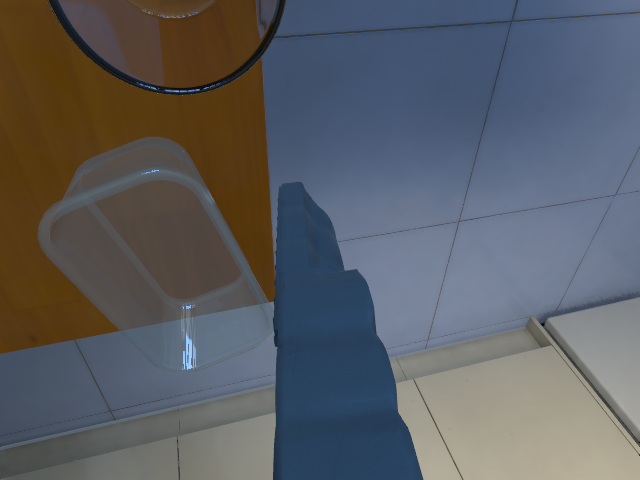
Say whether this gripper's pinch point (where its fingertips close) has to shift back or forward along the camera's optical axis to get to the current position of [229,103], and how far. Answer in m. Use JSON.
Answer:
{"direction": "forward", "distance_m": 0.091}

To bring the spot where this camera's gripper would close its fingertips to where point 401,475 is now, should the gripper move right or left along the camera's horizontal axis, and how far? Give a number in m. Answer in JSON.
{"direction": "right", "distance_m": 0.027}

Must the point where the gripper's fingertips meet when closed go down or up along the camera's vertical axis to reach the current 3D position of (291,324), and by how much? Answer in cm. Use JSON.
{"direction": "down", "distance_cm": 2.4}

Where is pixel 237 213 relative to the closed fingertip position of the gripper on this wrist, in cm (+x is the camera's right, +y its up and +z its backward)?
(-4.4, 1.3, -14.4)

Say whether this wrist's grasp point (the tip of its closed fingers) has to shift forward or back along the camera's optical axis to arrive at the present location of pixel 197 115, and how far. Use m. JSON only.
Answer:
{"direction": "forward", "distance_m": 0.091}

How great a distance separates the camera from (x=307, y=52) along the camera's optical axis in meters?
1.038

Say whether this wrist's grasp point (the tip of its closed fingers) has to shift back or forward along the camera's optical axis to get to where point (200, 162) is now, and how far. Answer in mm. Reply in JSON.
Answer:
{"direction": "forward", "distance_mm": 111}

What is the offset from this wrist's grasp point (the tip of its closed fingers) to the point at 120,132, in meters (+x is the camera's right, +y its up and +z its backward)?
(-0.102, 0.057, -0.085)

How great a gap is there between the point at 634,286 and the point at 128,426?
2148 mm

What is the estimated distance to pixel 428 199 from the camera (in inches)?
55.67

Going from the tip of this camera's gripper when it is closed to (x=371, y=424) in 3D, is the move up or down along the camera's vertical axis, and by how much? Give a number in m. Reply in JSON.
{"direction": "down", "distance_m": 0.036}

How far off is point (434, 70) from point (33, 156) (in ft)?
3.436

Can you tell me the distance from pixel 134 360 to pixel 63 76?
55.94 inches

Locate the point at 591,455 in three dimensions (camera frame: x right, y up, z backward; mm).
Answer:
(890, -706, -1549)

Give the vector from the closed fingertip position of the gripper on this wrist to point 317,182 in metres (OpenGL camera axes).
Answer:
(0.008, 0.148, -1.072)

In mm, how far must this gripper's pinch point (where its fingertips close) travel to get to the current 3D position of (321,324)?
96

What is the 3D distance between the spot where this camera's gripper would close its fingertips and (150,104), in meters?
0.135

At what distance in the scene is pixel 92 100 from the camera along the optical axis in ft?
0.861

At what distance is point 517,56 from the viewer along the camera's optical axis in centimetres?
118.7

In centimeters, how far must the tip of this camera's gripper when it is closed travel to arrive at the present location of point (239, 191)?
14.1
